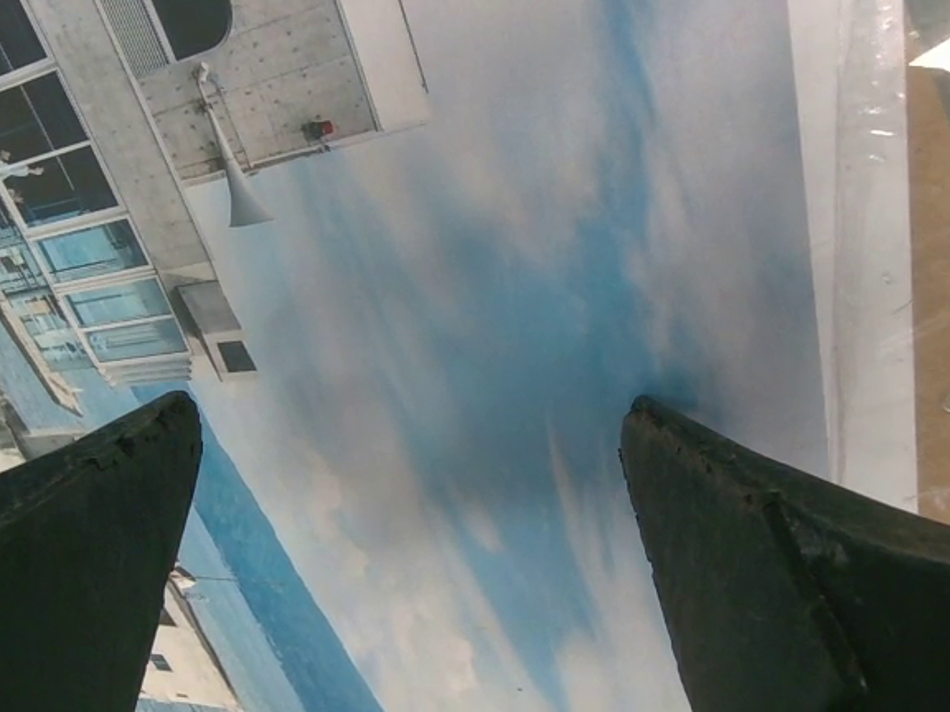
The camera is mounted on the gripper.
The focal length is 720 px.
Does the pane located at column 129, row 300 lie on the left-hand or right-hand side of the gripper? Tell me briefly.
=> Confirmed: left.
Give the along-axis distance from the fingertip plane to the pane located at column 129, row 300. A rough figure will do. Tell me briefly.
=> That'd be 4 centimeters.
